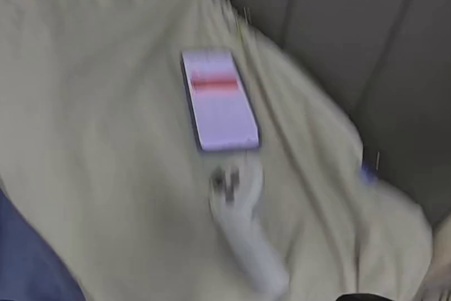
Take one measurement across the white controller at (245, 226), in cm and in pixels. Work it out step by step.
True size ≈ 13.3 cm
Endpoints: (229, 163), (263, 297)
Apparent size = sqrt((263 - 229)^2 + (297 - 163)^2) = 138 px
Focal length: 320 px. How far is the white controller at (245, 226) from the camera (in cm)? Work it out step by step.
Distance from the camera = focal length * true size / apparent size = 320 * 13.3 / 138 = 30.8 cm
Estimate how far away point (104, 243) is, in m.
0.290
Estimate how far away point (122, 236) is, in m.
0.296
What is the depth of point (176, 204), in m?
0.322
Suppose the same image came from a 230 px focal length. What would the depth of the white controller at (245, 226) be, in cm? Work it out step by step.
Distance from the camera = focal length * true size / apparent size = 230 * 13.3 / 138 = 22.2 cm
